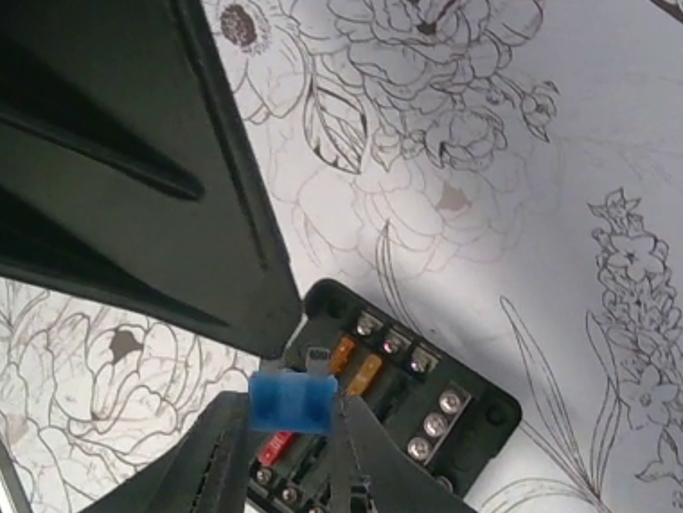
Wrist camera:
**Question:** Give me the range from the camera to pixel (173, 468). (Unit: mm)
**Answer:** 95 mm.

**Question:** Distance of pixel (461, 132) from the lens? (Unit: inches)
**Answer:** 11.9 in.

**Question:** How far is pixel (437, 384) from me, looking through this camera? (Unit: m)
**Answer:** 0.253 m.

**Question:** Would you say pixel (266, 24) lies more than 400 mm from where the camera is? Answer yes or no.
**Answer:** No.

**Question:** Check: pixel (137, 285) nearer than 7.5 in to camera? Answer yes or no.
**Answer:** Yes.

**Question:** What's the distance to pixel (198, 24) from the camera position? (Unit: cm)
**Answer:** 11.0 cm.

